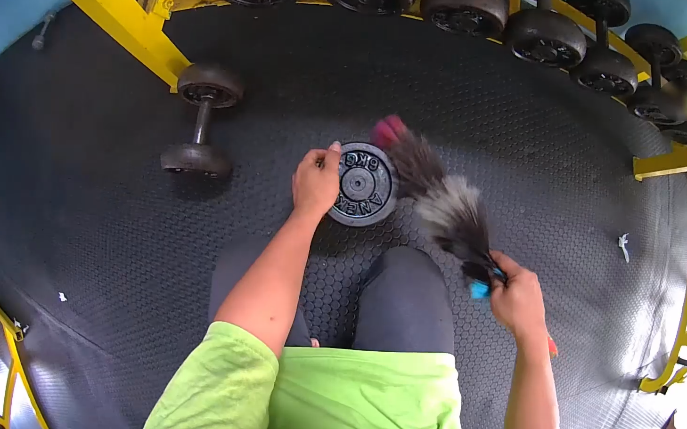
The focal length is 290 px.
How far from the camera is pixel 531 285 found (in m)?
0.31

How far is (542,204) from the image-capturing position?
658 millimetres

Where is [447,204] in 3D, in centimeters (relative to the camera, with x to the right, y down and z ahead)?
(14.2, -1.4, 38.3)

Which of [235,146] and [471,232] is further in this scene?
[235,146]

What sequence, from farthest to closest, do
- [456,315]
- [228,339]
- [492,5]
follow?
1. [456,315]
2. [492,5]
3. [228,339]

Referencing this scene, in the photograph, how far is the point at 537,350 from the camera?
0.914 ft

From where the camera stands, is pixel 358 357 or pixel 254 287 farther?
pixel 358 357

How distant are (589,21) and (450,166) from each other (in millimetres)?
527

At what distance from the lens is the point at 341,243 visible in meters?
0.64

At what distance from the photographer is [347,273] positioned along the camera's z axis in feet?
2.10

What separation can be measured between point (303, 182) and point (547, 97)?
2.530 ft

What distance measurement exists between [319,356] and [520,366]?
0.879 feet

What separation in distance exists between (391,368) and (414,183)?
0.879ft

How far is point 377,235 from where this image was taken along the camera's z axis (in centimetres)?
64.3

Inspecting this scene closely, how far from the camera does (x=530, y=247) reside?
0.65 m

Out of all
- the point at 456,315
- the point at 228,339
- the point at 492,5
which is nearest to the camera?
the point at 228,339

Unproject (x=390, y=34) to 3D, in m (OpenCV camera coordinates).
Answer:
(0.105, -0.455, 0.629)

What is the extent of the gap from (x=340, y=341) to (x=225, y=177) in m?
0.46

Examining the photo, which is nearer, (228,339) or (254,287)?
(228,339)

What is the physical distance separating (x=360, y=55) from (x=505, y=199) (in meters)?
0.51

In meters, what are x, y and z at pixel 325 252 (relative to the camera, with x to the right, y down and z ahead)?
(-0.041, 0.083, 0.639)

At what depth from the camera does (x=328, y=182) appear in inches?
16.52

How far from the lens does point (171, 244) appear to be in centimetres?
63.7
